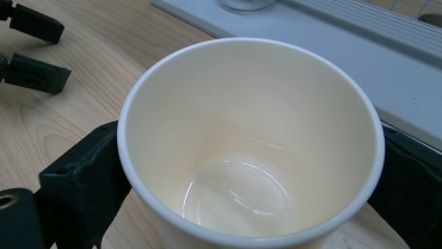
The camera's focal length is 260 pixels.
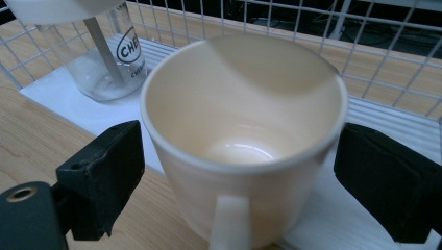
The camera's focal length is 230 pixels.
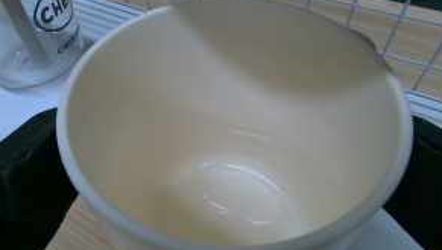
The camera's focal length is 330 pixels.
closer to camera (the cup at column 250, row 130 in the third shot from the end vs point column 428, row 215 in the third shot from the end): point column 428, row 215 in the third shot from the end
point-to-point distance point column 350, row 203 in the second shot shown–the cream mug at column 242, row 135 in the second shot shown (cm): 8.3
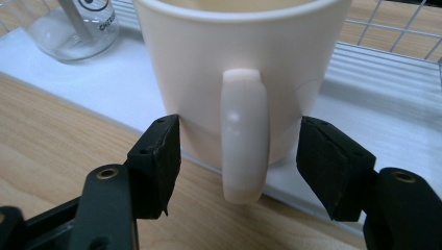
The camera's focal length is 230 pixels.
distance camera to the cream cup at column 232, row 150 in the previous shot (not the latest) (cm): 14.8
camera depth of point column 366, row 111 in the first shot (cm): 8.0
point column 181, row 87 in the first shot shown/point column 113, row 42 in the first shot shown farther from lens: point column 113, row 42 in the first shot shown
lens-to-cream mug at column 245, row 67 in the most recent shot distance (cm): 6.8
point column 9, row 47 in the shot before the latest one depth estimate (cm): 17.5
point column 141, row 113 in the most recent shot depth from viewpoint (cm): 16.0
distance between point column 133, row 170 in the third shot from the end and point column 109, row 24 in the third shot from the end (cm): 13.8
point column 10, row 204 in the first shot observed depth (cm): 5.8
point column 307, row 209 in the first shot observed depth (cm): 11.4
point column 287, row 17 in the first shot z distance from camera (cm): 26.9
